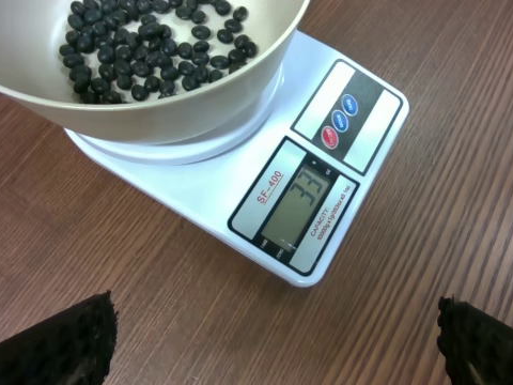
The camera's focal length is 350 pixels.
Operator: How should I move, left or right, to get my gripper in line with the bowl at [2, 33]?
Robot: Left
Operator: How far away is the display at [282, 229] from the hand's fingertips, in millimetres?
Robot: 107 millimetres
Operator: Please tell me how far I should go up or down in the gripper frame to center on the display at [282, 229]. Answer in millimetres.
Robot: Down by 35 millimetres
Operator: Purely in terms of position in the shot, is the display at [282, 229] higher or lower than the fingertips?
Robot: Higher
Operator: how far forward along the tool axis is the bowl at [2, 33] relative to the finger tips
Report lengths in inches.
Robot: 4.5 inches
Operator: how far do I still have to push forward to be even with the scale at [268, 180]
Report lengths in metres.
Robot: 0.119 metres
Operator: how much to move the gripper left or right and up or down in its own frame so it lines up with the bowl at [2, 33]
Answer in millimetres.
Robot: Left by 138 millimetres, up by 69 millimetres
